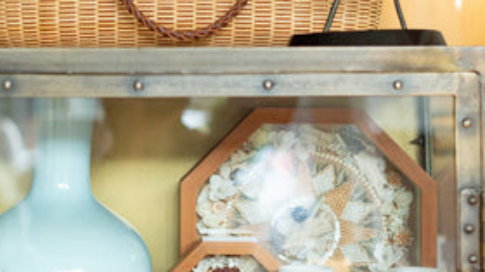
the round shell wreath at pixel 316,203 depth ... 180 cm
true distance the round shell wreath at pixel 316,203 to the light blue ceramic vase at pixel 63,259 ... 30 cm
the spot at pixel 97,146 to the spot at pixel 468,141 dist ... 43 cm
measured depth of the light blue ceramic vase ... 178 cm
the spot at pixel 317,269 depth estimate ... 179 cm
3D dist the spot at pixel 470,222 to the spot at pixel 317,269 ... 19 cm
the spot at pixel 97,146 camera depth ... 181 cm
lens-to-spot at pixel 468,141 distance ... 172 cm
